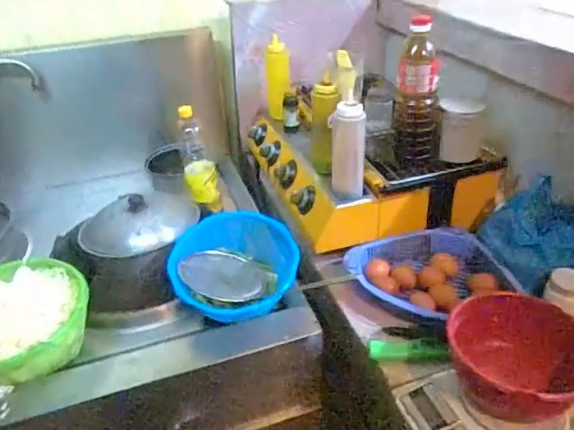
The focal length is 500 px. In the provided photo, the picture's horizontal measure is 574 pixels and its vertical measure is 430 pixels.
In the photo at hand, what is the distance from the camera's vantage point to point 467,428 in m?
0.650

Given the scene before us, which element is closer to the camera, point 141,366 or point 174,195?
point 141,366

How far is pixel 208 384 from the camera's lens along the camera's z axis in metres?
0.977

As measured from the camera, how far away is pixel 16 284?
0.850 m

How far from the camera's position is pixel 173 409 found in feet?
3.099

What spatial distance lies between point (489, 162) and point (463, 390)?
449mm

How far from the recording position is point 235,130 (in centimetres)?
138.5

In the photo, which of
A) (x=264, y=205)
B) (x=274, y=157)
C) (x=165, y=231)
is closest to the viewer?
(x=165, y=231)

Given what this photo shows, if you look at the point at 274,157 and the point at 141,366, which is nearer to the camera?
the point at 141,366

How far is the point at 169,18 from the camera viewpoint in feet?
4.703

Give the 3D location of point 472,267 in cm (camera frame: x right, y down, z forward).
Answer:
(34.0, 9.5, 90.3)

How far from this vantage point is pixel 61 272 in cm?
88.4

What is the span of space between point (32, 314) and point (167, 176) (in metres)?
0.542

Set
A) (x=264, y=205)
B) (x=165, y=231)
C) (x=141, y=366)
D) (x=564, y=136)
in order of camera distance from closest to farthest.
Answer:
(x=564, y=136) → (x=141, y=366) → (x=165, y=231) → (x=264, y=205)

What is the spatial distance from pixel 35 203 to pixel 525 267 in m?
1.120

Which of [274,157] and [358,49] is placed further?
[358,49]

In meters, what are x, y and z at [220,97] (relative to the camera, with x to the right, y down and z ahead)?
(-0.181, -0.323, 1.371)

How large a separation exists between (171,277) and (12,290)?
0.841 ft

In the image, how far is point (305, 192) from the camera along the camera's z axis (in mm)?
972

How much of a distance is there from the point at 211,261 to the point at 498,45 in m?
0.679

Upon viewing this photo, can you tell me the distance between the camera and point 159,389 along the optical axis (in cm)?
93.1

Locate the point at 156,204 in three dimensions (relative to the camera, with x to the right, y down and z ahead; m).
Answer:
(-0.348, -0.028, 1.344)

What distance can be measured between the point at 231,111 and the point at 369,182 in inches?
23.40
